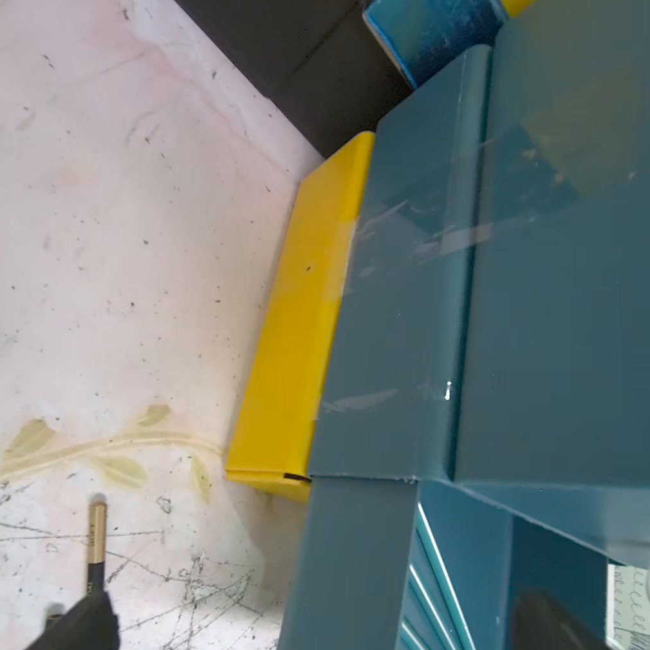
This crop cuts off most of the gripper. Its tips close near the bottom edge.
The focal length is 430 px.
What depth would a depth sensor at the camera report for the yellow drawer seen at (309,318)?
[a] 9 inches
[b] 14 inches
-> [a]
